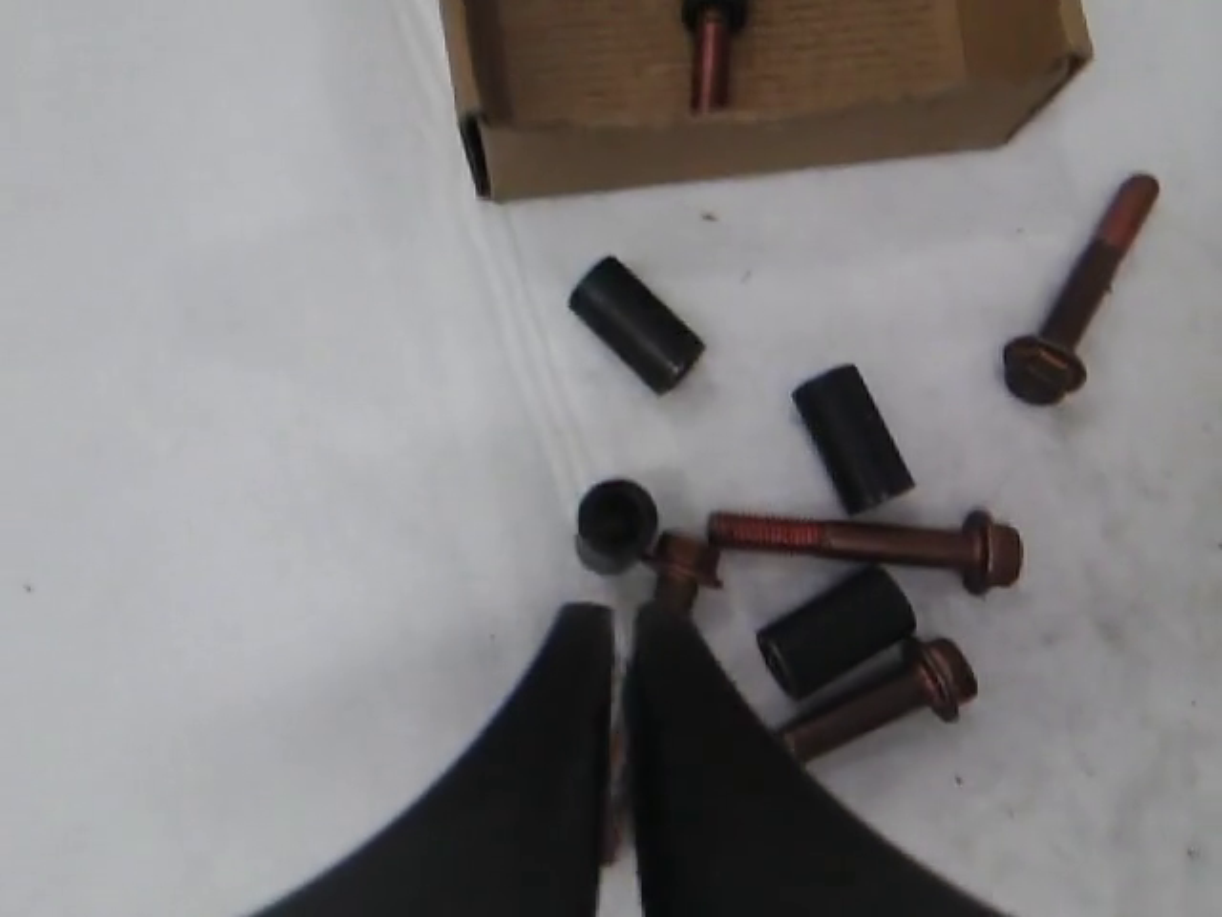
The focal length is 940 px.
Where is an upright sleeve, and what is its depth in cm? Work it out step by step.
Position in the image: (615, 526)
Edge pixels: (577, 527), (657, 527)
Size in pixels = 657 - 577 = 80 px
Actual size ≈ 1.8 cm
Depth = focal length · actual size / size in pixels = 940 · 1.8 / 80 = 21.1 cm
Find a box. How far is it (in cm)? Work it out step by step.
Position in the image: (764, 146)
Edge pixels: (455, 101), (1049, 101)
Size in pixels = 1049 - 455 = 594 px
Actual size ≈ 15.1 cm
Depth = focal length · actual size / size in pixels = 940 · 15.1 / 594 = 23.9 cm
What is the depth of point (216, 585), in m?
0.23
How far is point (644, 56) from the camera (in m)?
0.27
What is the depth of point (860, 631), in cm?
21.7
